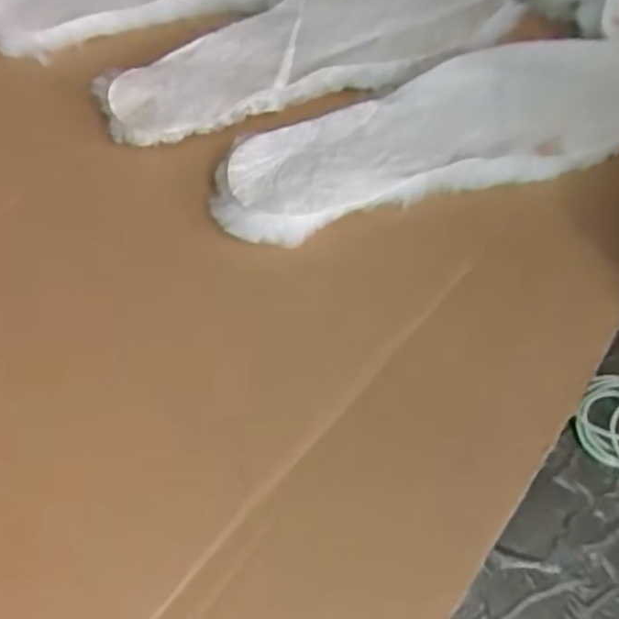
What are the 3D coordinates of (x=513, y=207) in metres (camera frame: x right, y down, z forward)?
(0.115, -0.058, 0.416)

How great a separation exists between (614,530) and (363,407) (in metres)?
0.123

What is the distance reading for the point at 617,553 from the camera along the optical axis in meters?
0.324

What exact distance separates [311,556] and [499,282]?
0.178 meters

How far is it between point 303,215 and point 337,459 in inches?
5.25

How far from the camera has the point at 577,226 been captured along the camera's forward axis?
1.358 feet

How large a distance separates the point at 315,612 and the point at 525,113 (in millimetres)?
306

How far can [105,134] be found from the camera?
1.408ft

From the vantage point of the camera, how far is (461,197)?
1.359 feet

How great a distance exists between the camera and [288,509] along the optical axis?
31.4 cm

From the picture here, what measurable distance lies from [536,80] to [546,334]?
17.4 cm

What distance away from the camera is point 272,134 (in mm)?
416

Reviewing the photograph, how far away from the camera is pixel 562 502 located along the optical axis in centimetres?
33.7

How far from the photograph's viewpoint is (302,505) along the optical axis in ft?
1.035

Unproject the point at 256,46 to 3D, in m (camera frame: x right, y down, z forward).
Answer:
(-0.034, -0.168, 0.458)

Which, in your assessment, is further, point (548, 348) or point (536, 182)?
point (536, 182)

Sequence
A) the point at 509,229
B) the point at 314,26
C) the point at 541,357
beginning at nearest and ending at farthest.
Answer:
the point at 541,357 → the point at 509,229 → the point at 314,26

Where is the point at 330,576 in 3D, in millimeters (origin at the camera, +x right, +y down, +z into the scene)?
(9, 112, 300)

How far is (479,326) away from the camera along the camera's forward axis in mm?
375

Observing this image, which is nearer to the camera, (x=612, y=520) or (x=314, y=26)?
(x=612, y=520)

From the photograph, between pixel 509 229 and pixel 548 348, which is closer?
pixel 548 348

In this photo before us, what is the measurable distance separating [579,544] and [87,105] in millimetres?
368

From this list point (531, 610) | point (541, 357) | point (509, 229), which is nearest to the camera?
point (531, 610)
